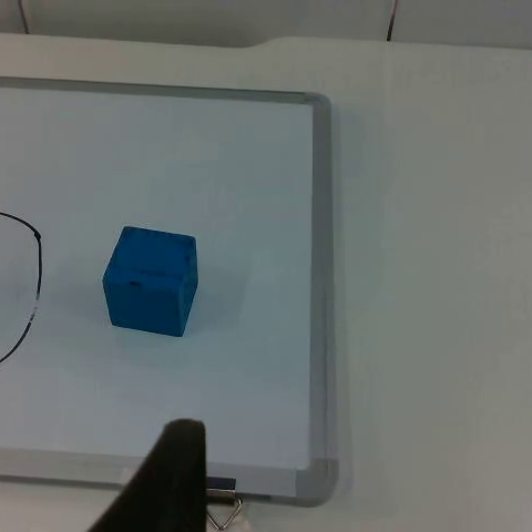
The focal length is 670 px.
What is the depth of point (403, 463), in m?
0.41
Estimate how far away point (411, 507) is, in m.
0.39
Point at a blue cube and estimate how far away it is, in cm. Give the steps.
Location: (150, 280)
Edges: (141, 330), (159, 230)
Size in the image = √((159 - 141)² + (330 - 230)²) = 102 px
Physical size ≈ 6.9 cm
Distance from the camera = focal length × physical size / size in the image = 670 × 6.9 / 102 = 45.3 cm
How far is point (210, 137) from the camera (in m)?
0.60
